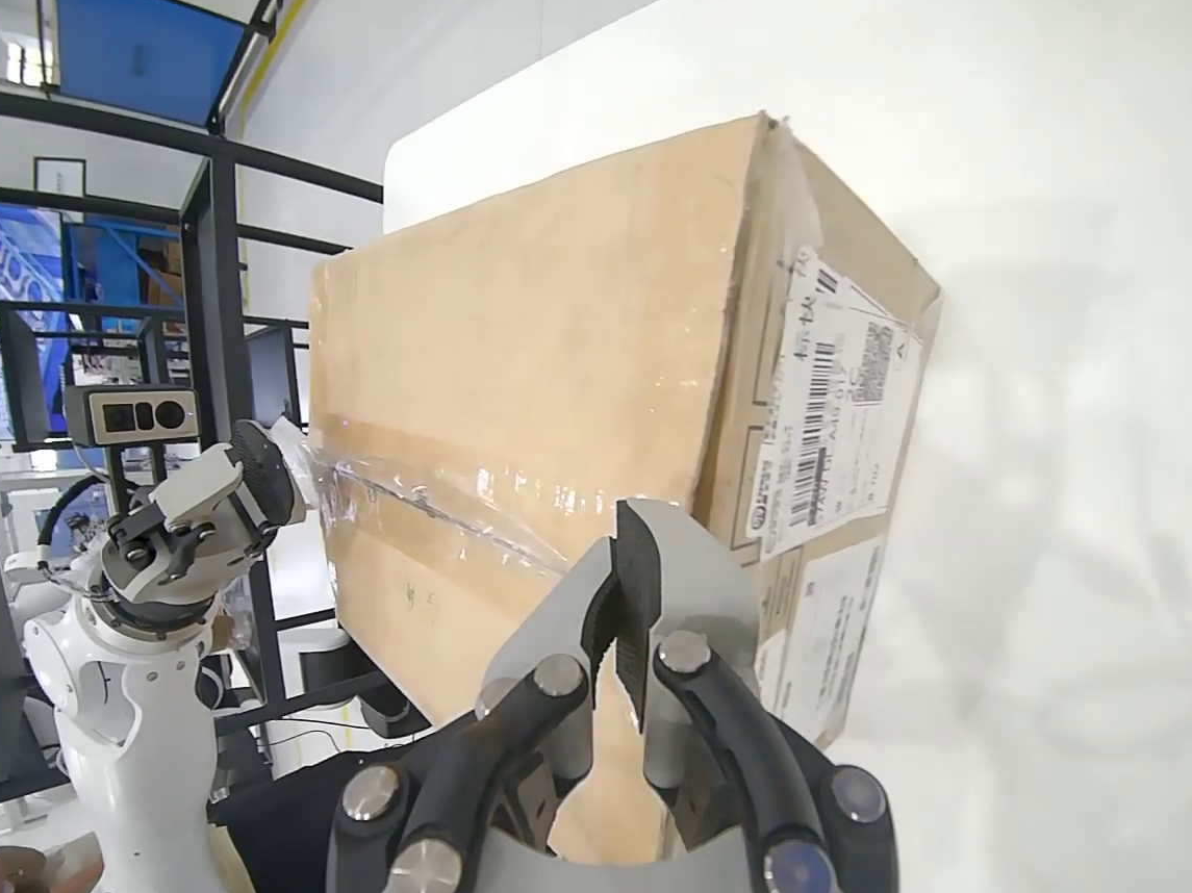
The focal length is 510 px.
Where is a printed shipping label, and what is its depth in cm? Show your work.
Pixel: (847, 364)
Opposite edges: (816, 536), (861, 290)
Span in pixels = √((861 - 816)² + (536 - 290)²) = 250 px
Physical span ≈ 8.7 cm
Depth = focal length × physical span / span in pixels = 510 × 8.7 / 250 = 17.7 cm
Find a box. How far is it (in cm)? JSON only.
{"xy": [690, 319], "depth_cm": 12.2}
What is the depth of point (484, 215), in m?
0.17
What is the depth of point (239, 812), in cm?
70.9
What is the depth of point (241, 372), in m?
0.65
